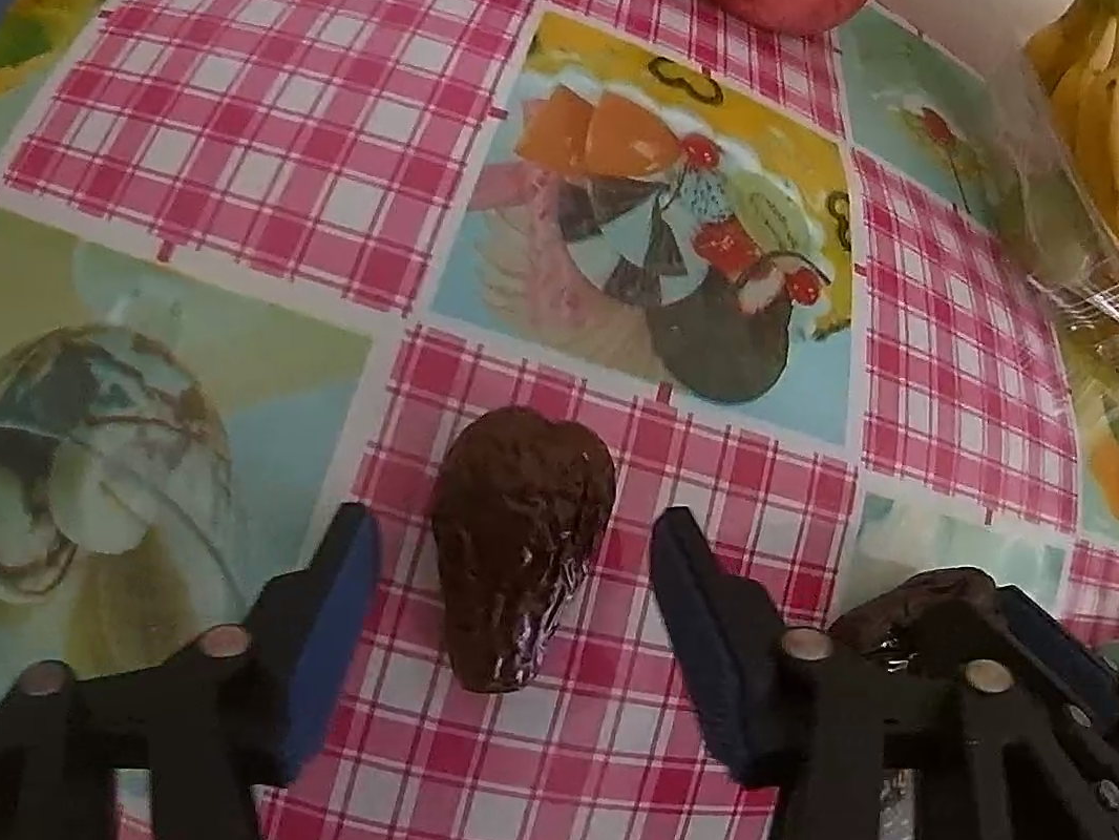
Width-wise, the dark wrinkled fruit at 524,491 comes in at 2.9 centimeters.
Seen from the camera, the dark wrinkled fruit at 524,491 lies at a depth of 10.7 centimeters.
